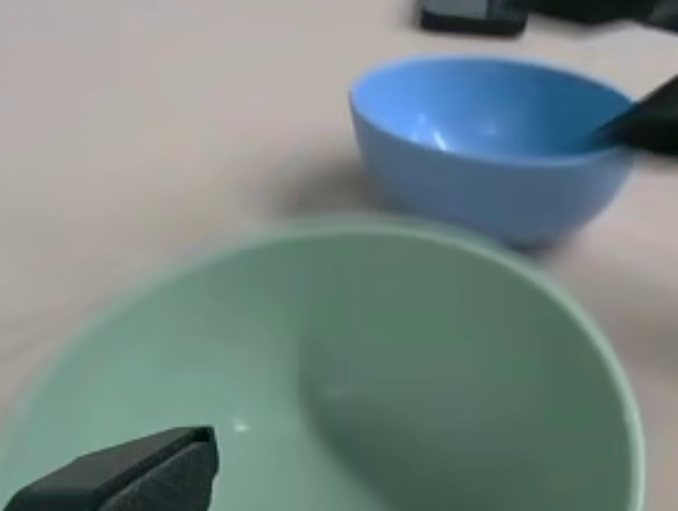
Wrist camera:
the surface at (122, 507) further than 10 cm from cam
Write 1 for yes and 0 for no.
0
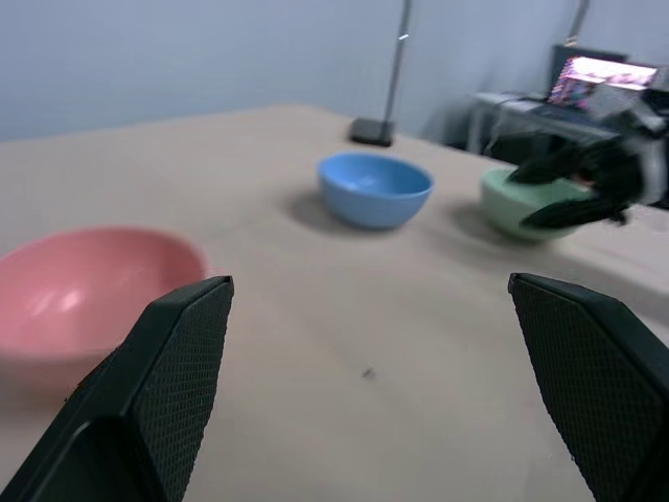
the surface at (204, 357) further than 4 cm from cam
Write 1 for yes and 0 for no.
1
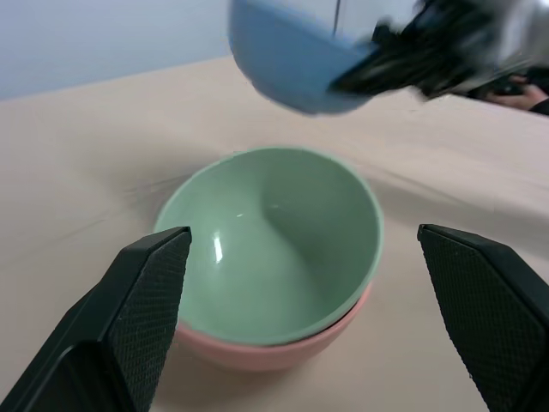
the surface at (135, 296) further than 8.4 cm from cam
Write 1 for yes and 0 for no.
0
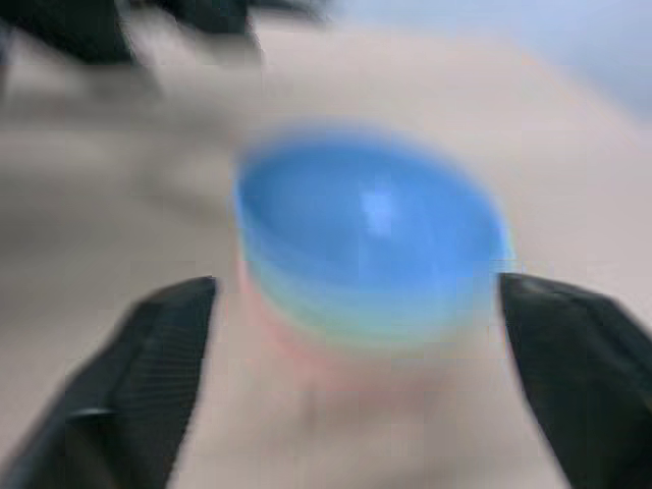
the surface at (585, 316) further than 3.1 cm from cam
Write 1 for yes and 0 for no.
1
